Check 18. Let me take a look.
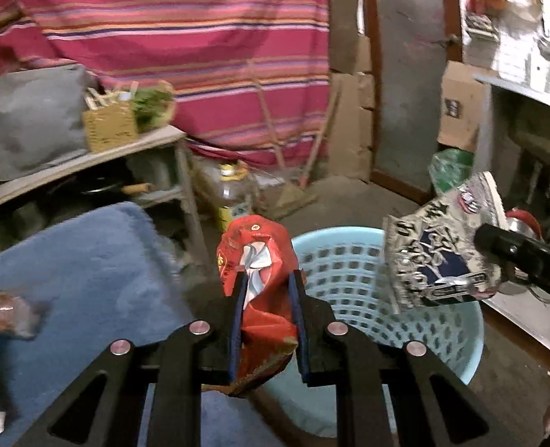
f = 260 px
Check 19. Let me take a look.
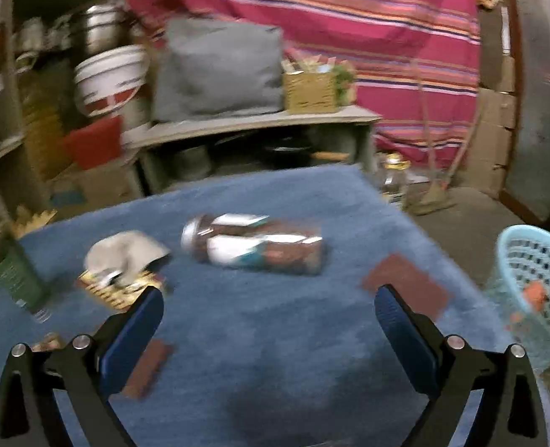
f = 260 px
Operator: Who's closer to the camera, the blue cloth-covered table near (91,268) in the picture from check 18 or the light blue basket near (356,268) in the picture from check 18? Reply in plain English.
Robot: Looks like the blue cloth-covered table.
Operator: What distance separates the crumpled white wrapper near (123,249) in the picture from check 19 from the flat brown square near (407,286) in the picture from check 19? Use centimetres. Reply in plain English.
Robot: Around 30.9 cm, point to point.
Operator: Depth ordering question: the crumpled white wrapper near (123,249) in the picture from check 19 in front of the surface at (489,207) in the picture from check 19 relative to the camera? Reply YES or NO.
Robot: YES
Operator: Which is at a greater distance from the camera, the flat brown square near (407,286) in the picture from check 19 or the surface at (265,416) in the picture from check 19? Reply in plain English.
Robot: That's the flat brown square near (407,286) in the picture from check 19.
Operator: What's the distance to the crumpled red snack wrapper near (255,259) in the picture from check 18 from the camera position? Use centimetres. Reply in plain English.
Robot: 11.8 cm.
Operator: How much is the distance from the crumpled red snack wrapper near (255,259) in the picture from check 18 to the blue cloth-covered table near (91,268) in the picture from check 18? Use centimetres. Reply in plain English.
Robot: ~26.8 cm
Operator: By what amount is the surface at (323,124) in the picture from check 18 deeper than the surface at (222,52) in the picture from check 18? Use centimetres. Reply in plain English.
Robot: Roughly 46.7 cm.
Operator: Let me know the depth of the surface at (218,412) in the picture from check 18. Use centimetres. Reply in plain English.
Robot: Close to 14.6 cm.
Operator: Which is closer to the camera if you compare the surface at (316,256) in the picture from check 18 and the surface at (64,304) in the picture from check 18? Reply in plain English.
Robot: the surface at (64,304) in the picture from check 18
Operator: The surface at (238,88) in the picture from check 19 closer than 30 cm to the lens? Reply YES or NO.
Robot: NO
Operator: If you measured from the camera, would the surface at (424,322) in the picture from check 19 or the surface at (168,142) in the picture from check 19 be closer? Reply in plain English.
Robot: Should be the surface at (424,322) in the picture from check 19.
